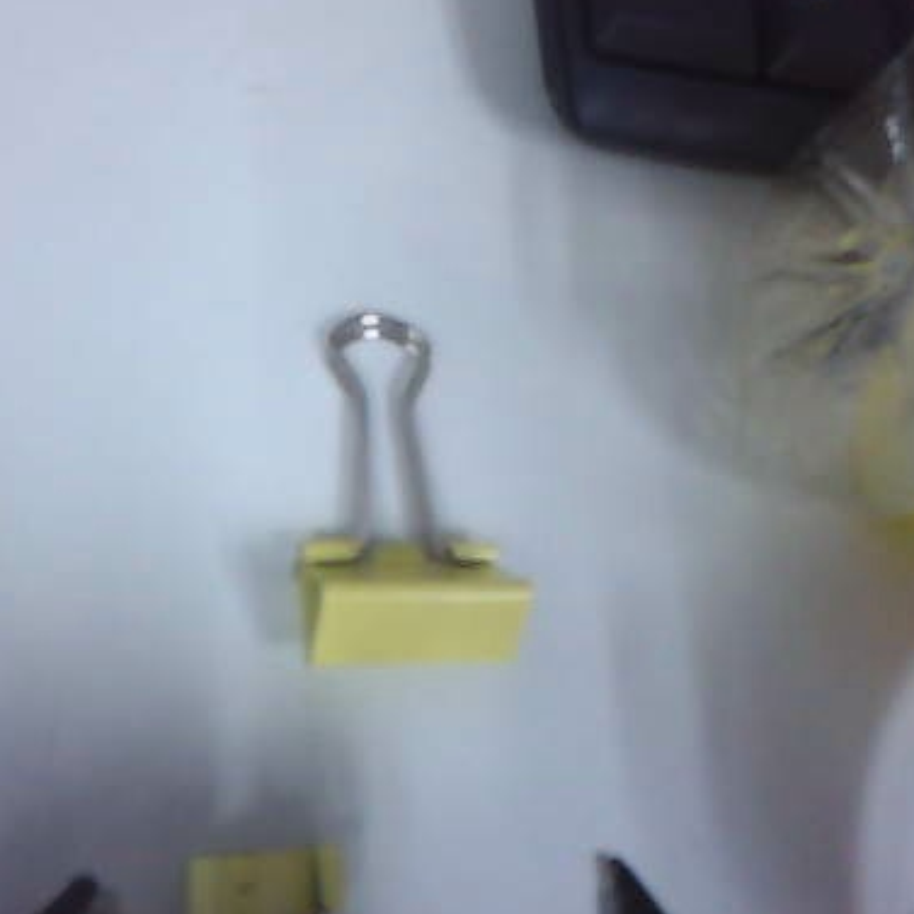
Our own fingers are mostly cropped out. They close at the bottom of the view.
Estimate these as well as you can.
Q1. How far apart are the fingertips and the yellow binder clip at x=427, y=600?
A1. 4 cm

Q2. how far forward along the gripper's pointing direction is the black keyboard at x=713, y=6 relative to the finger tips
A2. 11 cm

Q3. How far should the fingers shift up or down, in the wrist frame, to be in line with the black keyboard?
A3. Up 6 cm

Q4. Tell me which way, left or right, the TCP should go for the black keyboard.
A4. Right

